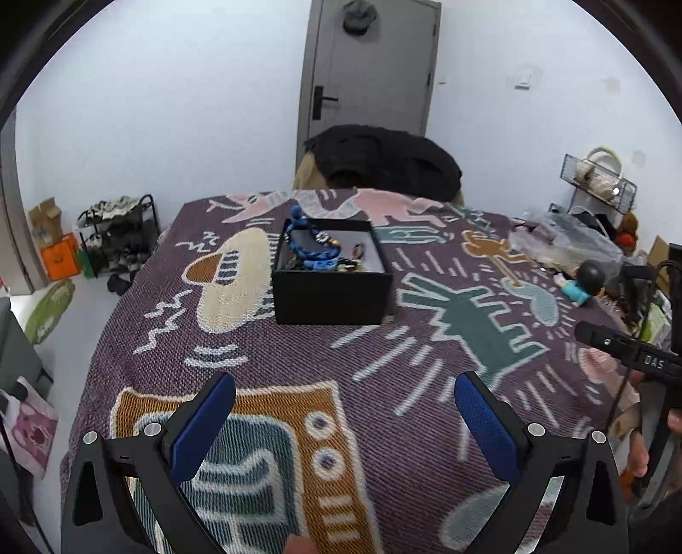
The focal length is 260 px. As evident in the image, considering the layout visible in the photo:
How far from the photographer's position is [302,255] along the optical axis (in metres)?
0.279

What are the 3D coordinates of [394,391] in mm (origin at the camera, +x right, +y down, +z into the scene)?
(41, 76, 198)

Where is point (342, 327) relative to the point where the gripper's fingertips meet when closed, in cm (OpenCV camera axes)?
(0.0, -0.5, 11.9)

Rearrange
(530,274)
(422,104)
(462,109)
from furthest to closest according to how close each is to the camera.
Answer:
1. (422,104)
2. (462,109)
3. (530,274)

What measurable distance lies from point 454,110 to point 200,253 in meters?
1.661

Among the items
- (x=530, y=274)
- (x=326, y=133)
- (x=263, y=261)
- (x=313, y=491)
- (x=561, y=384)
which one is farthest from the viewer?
(x=326, y=133)

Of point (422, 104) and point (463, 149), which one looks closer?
point (463, 149)

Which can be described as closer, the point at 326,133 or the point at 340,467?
the point at 340,467

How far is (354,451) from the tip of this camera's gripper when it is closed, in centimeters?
7.5

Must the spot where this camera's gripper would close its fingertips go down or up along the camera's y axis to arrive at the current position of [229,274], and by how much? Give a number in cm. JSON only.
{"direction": "up", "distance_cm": 6.2}

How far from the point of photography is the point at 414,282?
12.69 inches

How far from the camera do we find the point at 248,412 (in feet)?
0.550

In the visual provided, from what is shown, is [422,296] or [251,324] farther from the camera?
[422,296]

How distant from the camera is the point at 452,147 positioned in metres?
1.326

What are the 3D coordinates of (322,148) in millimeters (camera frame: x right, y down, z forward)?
(-59, -412, 647)

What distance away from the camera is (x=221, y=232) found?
0.386m

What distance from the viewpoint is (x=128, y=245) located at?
1.315m

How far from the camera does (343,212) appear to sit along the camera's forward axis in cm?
48.7

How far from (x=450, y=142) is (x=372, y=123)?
532mm

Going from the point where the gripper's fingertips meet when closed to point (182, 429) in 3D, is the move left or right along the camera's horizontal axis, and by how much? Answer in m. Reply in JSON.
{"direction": "left", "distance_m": 0.052}

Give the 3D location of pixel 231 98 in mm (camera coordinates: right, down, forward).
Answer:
(-687, -1212, 1158)

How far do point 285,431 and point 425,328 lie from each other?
0.553ft

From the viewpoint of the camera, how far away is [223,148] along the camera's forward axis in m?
1.357

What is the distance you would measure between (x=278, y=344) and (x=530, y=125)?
1299 millimetres

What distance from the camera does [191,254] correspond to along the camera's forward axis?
12.73 inches

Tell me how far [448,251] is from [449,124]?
1437mm

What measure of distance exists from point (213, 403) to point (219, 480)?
0.091 meters
